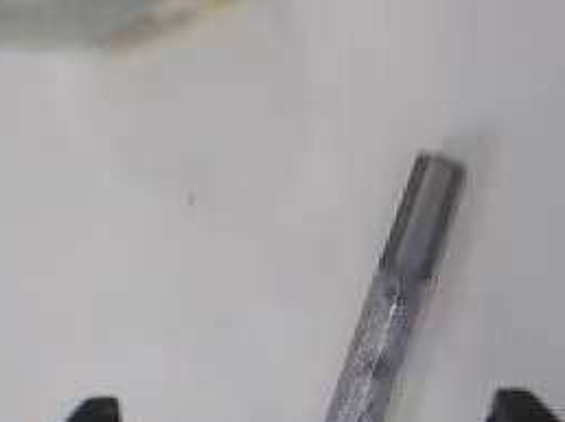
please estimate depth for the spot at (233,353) 29.6 centimeters.
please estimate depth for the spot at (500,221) 27.7 centimeters.
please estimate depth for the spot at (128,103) 29.9 centimeters.
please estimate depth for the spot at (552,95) 27.2 centimeters.
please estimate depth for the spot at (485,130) 27.7 centimeters.
